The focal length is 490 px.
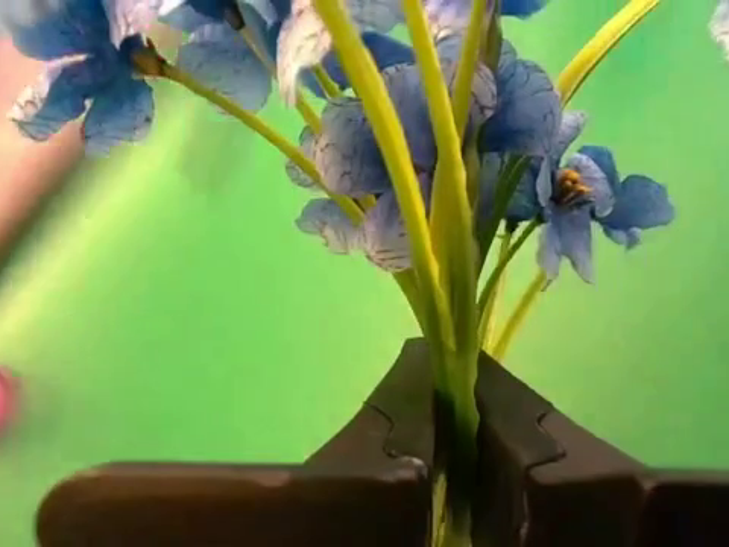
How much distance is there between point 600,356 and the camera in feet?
0.922

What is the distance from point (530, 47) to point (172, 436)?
0.367 m

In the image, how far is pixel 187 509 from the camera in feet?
0.117

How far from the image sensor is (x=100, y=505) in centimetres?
3.6

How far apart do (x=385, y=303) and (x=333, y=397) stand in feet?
0.223

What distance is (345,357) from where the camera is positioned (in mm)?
313

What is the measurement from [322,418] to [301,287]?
90 millimetres

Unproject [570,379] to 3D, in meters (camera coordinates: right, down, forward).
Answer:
(0.119, 0.061, 0.279)

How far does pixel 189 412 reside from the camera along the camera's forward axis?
1.048 feet

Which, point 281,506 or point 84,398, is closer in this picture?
point 281,506

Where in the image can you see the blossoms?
(354, 149)

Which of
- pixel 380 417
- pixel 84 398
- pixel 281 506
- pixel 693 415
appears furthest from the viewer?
pixel 84 398

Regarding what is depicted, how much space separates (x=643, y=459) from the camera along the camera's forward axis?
25.3cm

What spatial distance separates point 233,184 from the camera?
0.382 meters

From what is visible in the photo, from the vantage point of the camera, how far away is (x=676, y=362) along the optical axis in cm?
27.1

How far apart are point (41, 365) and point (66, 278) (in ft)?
0.223

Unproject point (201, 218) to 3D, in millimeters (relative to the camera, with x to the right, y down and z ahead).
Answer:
(-125, -43, 382)

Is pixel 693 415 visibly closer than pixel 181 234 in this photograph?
Yes
